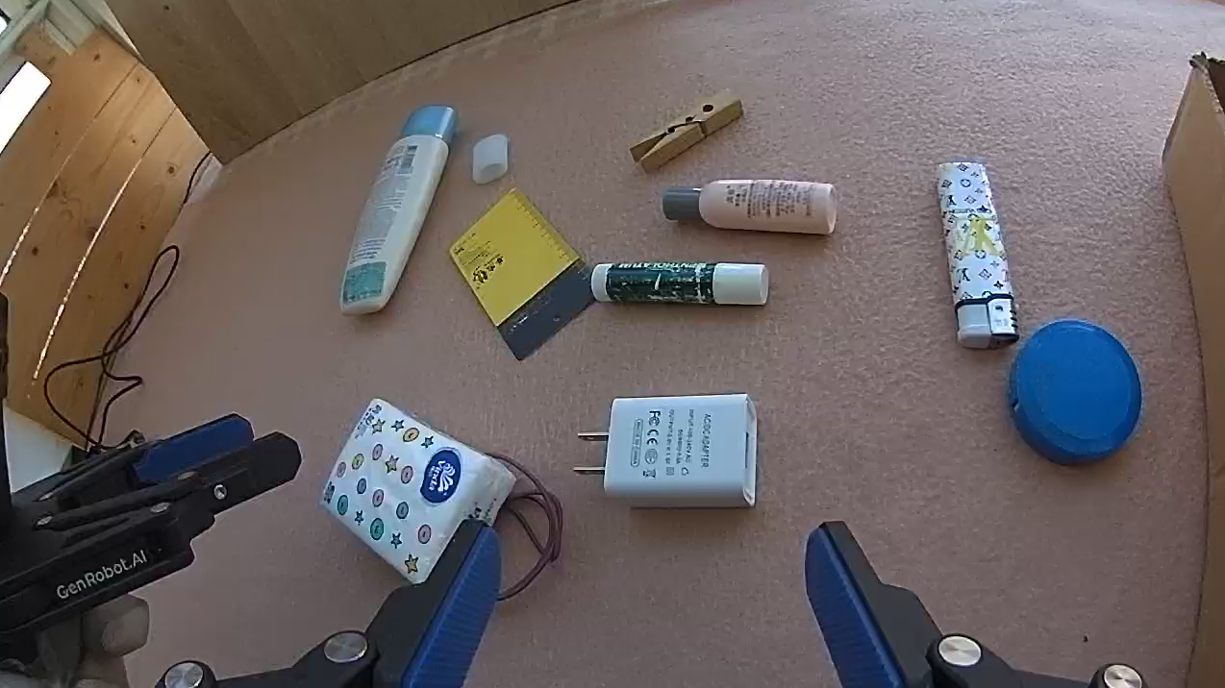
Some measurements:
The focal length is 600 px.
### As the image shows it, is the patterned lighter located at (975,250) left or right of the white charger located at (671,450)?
Right.

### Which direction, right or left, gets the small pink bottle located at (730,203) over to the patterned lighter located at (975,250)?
Right.

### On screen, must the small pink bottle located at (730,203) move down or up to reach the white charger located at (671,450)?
Down.

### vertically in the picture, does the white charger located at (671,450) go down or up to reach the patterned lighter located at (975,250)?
Up.

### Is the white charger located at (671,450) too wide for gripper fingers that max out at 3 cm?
Yes.

